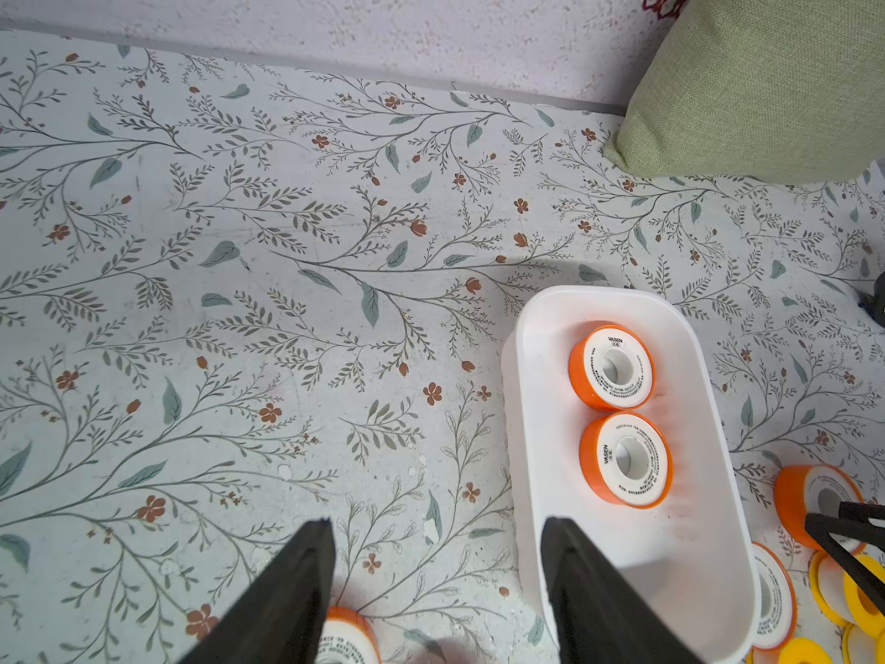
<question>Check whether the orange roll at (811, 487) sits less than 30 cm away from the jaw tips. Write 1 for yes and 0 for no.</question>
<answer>0</answer>
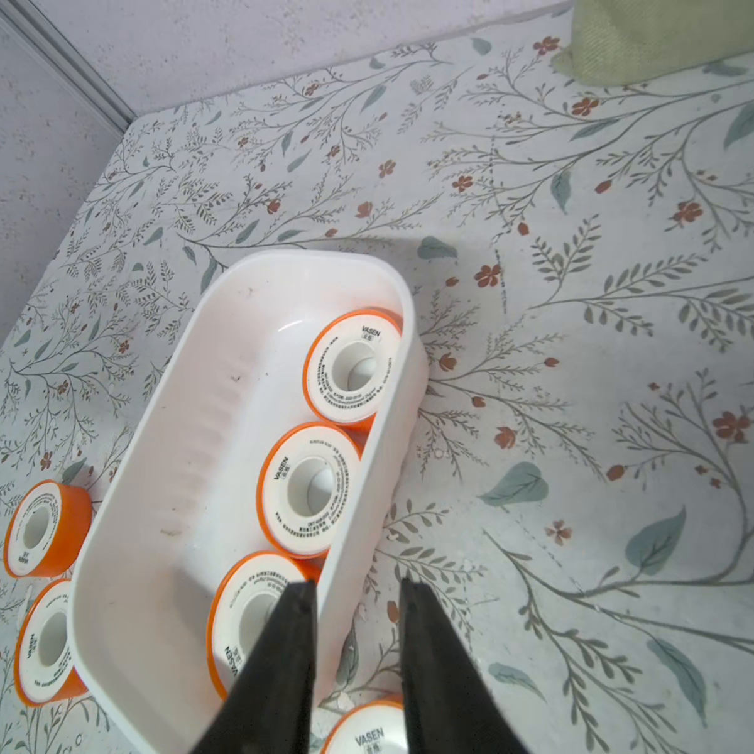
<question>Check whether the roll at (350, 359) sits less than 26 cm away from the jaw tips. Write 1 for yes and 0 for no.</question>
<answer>1</answer>
